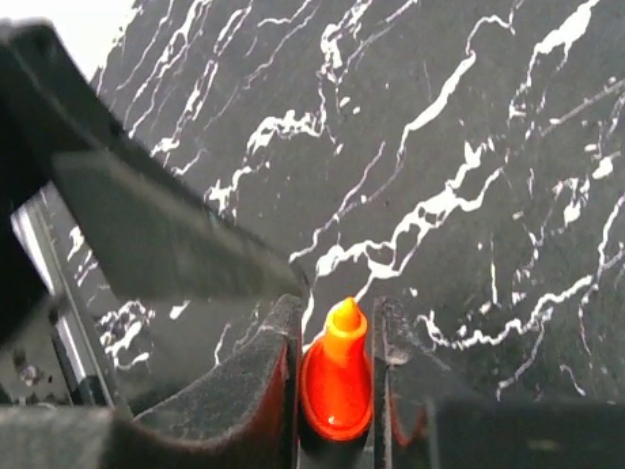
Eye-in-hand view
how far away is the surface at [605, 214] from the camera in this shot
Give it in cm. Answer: Maybe 22.6 centimeters.
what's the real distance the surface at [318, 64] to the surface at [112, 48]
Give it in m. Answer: 0.269 meters or so.
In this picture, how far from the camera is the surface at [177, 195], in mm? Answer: The camera is 196 millimeters from the surface at [177, 195].
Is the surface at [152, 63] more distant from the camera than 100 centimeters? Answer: No.
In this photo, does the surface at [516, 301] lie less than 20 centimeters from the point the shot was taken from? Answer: No.
